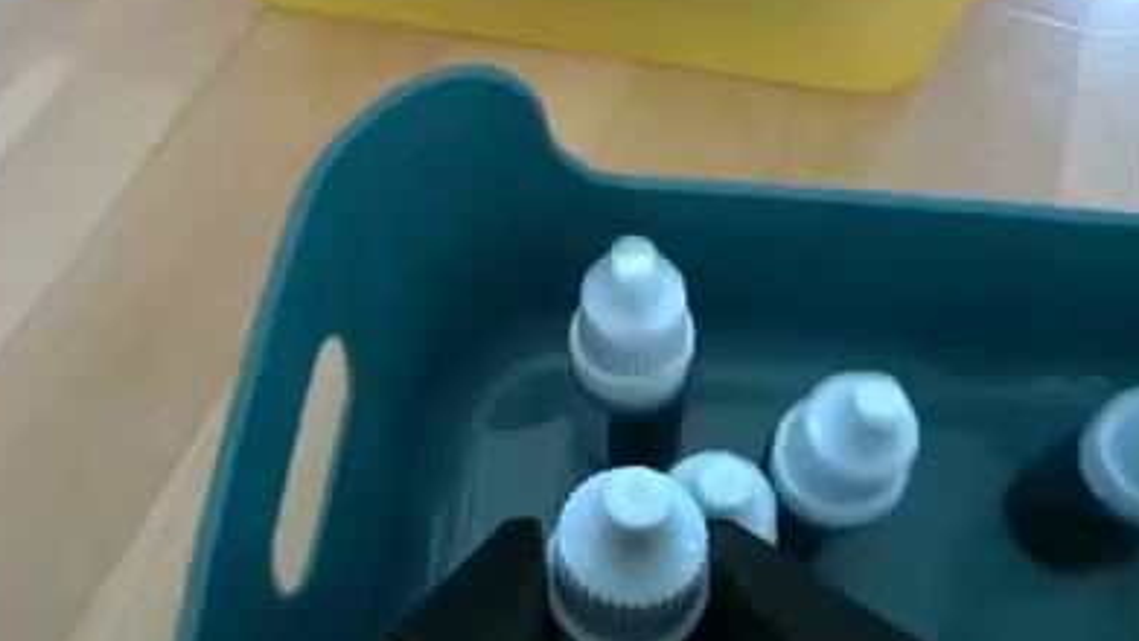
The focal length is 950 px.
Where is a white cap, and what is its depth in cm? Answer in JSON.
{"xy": [624, 581], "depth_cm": 8.6}
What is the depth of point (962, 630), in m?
0.15
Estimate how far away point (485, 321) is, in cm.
15.9
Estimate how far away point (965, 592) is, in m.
0.15
